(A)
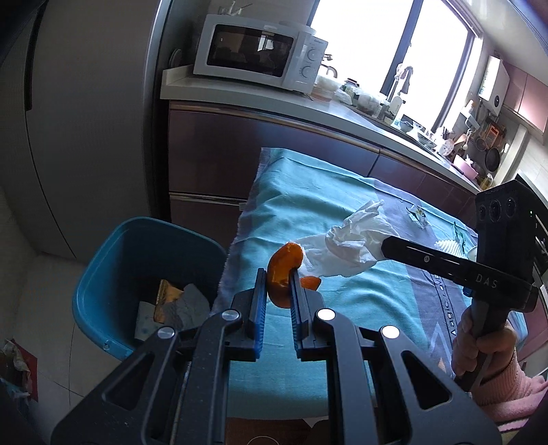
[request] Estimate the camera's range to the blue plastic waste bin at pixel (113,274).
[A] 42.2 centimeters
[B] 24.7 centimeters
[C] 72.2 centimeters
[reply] [B]
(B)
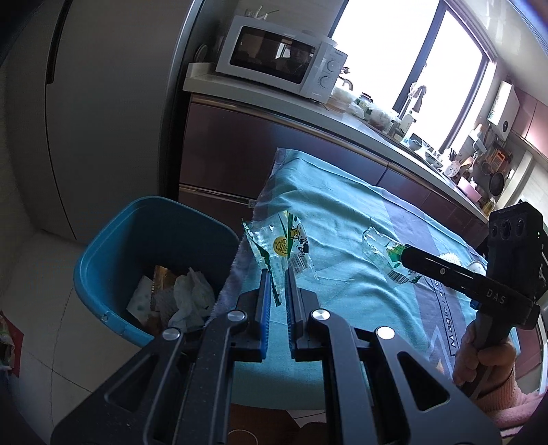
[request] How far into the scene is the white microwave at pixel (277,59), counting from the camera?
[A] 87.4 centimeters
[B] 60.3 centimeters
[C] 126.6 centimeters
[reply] [B]
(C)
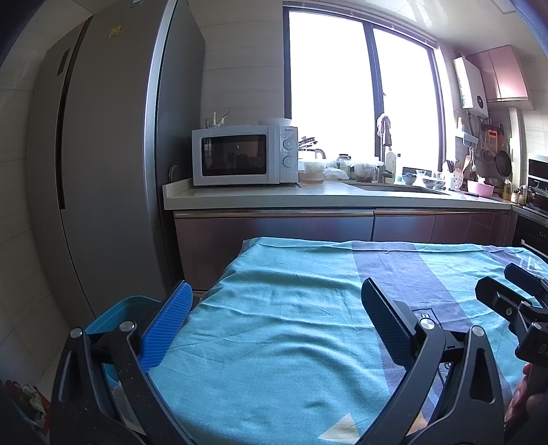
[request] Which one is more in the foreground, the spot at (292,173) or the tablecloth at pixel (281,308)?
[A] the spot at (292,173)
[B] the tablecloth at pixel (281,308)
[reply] [B]
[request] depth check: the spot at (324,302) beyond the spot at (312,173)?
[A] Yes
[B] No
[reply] [B]
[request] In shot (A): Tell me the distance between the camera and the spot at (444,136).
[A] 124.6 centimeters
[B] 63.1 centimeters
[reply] [A]
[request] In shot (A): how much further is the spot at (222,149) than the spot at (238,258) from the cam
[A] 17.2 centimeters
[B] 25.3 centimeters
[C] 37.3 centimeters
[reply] [C]
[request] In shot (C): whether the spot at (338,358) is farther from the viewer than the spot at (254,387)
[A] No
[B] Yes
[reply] [B]
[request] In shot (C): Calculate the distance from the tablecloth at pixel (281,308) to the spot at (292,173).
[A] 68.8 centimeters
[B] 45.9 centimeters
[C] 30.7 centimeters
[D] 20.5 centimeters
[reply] [A]
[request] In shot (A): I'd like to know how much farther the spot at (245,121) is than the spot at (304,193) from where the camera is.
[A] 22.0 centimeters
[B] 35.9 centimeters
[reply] [A]
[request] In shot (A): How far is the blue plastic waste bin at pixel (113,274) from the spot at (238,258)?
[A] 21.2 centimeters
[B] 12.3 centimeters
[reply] [A]
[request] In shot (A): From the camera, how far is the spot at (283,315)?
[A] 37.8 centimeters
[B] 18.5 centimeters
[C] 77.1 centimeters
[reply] [B]
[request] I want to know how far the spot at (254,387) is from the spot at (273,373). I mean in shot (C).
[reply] 2.6 centimeters
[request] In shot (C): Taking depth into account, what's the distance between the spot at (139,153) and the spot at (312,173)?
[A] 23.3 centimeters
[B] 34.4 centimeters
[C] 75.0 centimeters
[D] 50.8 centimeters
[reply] [C]
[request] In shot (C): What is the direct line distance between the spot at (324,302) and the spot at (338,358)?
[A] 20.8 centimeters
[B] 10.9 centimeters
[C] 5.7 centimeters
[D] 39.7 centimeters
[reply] [B]
